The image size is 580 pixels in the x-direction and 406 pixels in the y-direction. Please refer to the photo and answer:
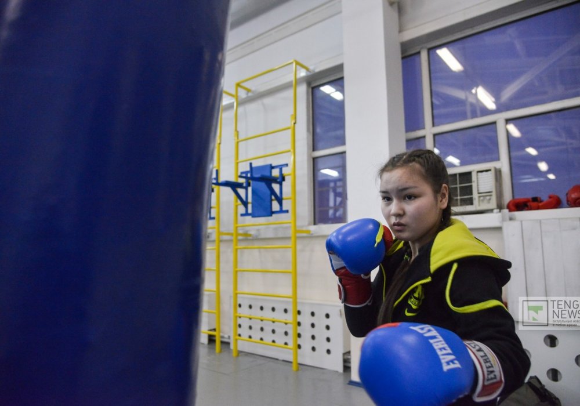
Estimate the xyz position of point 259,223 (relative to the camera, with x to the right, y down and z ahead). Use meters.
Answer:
(-0.30, 0.20, 3.81)

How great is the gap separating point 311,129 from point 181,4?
316cm

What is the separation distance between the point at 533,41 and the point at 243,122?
2.62 m

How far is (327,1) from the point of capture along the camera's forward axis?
11.5ft

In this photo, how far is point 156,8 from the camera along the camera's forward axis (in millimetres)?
539

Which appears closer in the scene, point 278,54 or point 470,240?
point 470,240

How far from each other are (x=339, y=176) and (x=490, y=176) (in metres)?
1.27

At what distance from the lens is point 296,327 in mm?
3027

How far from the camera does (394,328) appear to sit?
62 centimetres

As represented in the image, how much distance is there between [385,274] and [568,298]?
1.56 meters

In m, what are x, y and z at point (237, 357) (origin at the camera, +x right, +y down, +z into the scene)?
(-0.45, 1.33, 3.34)

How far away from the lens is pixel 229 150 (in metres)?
4.20

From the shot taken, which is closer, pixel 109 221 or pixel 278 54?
pixel 109 221

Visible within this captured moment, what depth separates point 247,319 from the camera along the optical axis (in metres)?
3.52

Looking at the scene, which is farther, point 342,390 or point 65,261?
point 342,390

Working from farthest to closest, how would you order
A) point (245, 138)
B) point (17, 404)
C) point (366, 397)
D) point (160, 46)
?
point (245, 138) > point (366, 397) > point (160, 46) > point (17, 404)

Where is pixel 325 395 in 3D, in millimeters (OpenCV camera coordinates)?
(225, 1213, 2443)

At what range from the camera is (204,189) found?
0.61m

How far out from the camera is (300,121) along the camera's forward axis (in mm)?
3643

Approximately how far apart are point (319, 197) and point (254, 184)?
607 millimetres

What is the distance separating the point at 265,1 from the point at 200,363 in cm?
347

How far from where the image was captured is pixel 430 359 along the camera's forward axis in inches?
22.4

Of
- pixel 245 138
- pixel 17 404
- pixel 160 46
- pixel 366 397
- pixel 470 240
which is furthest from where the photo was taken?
pixel 245 138
